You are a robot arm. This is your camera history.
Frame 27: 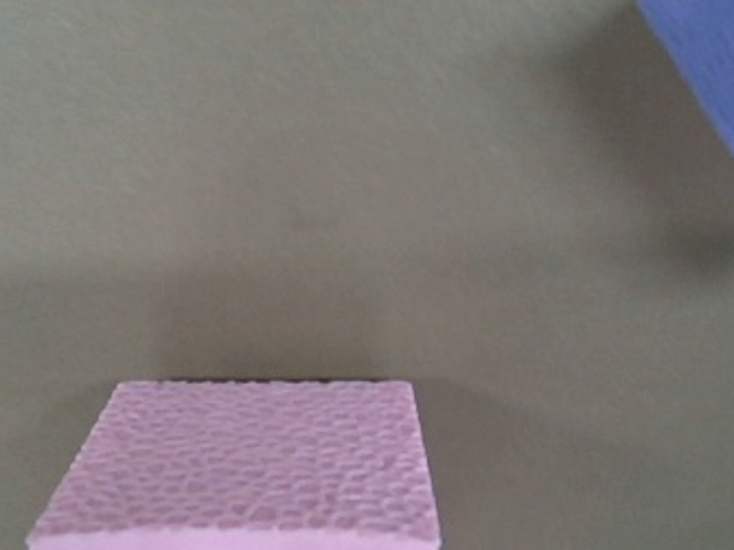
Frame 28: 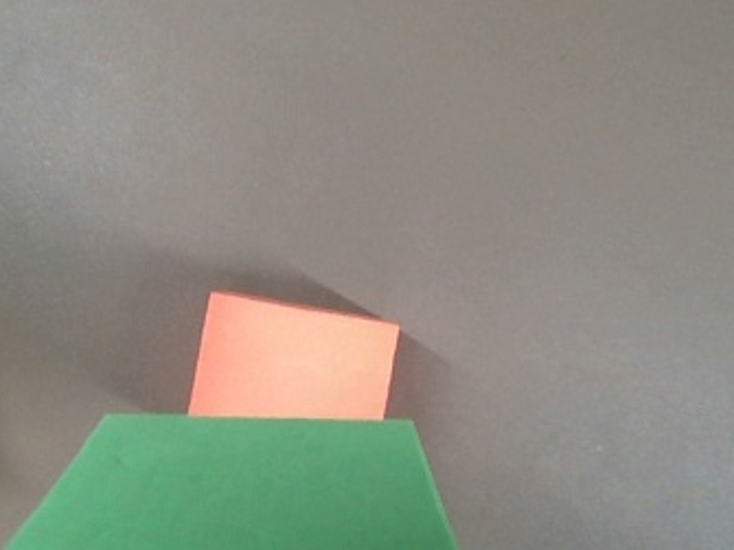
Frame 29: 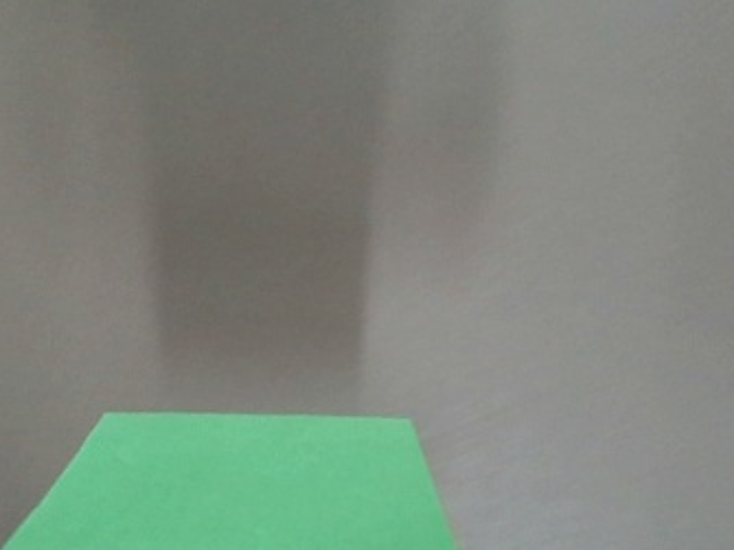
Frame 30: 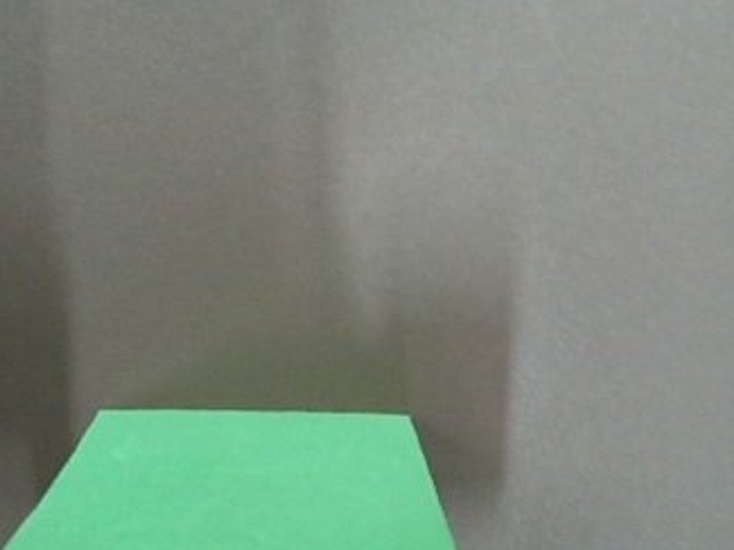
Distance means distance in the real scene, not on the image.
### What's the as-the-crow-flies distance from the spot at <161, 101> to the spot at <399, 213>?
5 cm

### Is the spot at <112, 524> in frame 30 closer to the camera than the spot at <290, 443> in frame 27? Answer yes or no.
Yes

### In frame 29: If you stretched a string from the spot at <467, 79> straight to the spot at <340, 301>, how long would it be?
7 cm

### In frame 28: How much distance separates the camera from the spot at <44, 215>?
32 cm

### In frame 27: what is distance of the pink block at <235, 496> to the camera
12 cm

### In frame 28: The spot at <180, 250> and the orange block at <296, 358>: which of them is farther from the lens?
The spot at <180, 250>

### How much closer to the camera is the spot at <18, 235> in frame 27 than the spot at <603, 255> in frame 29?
8 cm

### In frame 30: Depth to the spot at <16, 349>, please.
16 cm

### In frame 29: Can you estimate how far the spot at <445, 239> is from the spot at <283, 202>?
5 cm

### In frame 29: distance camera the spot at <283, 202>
25 cm

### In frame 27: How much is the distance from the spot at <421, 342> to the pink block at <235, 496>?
7 cm

